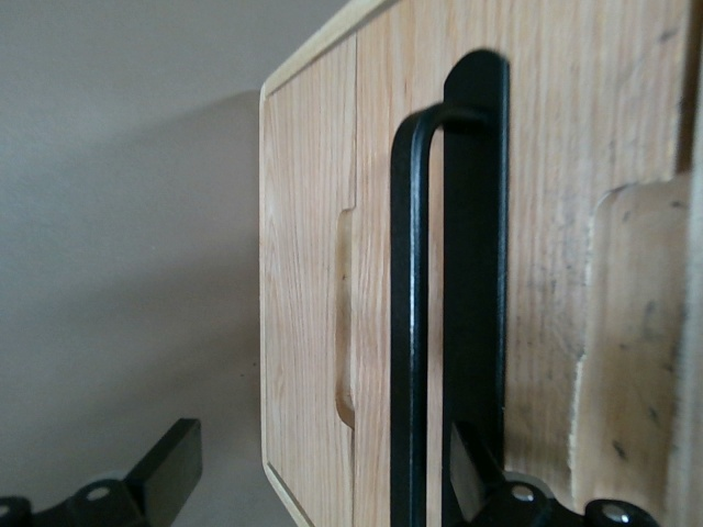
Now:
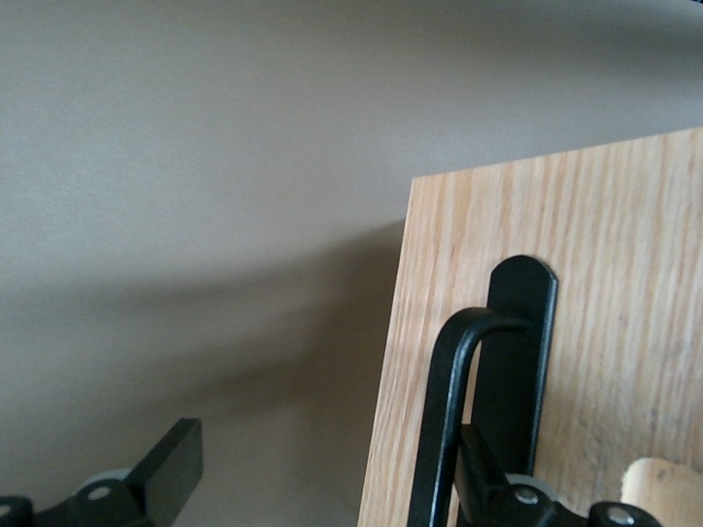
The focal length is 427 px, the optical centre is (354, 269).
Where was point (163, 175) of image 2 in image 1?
out of view
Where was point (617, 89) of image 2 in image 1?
out of view
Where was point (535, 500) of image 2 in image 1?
on the gripper
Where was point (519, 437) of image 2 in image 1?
moved
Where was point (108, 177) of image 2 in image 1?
out of view
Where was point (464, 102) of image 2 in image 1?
out of view
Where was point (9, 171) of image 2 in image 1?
out of view
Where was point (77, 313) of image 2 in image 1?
out of view
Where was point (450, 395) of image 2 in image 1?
moved
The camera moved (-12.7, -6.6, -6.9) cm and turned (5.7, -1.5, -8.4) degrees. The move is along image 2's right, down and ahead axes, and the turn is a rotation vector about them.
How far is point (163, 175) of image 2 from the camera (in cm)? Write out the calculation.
In image 1: out of view, so can't triangulate
Depth: about 32.6 cm
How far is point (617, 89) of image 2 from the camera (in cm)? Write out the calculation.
In image 1: out of view, so can't triangulate
Depth: about 58.1 cm
